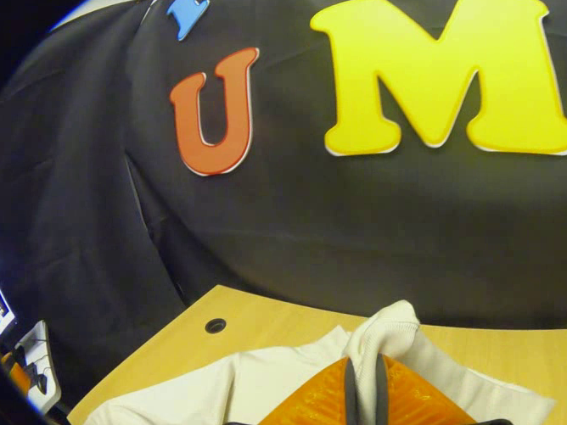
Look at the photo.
**Question:** For this image, determine the depth of point (412, 83). [m] Return JSON.
**Answer:** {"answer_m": 0.302}

**Question:** So which is further, point (505, 371) or point (519, 317)? Return JSON.
**Answer:** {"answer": "point (519, 317)"}

**Question:** Judging from the image, how far is point (412, 83) from point (325, 139)? [m] Return JSON.
**Answer:** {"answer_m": 0.168}

**Question:** Let me know the depth of point (315, 207). [m] Return JSON.
**Answer:** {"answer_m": 0.477}

